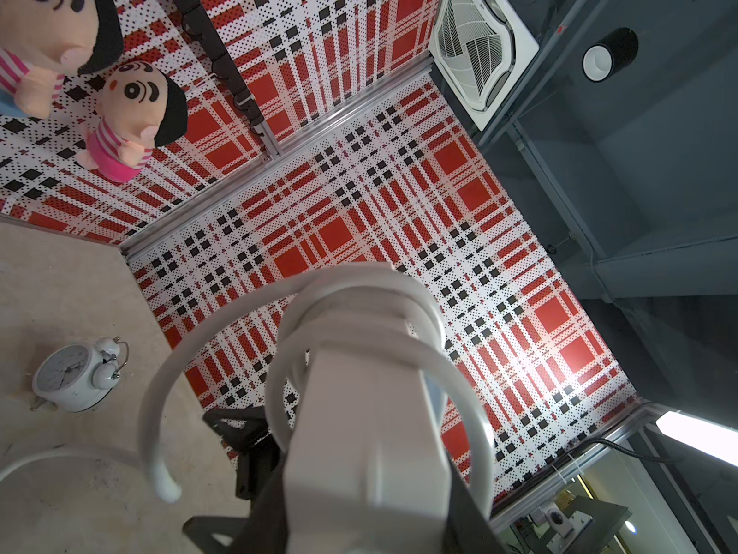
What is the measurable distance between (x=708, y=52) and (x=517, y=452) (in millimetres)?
2632

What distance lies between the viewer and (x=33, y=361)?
0.441 meters

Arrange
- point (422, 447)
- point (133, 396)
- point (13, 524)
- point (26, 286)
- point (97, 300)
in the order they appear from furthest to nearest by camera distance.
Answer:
point (97, 300)
point (133, 396)
point (26, 286)
point (13, 524)
point (422, 447)

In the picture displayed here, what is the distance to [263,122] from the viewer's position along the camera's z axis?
2.205 feet

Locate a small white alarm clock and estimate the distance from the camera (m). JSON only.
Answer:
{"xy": [70, 378], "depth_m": 0.415}

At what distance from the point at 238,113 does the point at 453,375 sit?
0.734 metres

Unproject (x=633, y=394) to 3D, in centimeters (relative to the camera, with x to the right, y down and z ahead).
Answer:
(67.9, 28.3, 81.1)

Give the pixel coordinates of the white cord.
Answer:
(362, 297)

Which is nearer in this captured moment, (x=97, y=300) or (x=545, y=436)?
(x=97, y=300)

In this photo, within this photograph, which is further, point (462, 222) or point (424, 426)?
point (462, 222)

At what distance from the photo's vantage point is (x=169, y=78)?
0.466 metres

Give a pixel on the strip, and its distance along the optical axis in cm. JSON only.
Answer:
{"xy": [223, 67], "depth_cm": 49.7}

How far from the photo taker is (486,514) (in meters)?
0.066

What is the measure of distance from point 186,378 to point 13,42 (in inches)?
24.69

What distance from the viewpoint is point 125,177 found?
19.18 inches

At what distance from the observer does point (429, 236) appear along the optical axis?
84.0cm

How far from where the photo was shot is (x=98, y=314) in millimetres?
592

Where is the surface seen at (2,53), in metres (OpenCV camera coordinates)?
(-0.361, -0.205, 0.298)

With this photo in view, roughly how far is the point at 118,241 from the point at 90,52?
0.602 m

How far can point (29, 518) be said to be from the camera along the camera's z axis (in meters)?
0.351
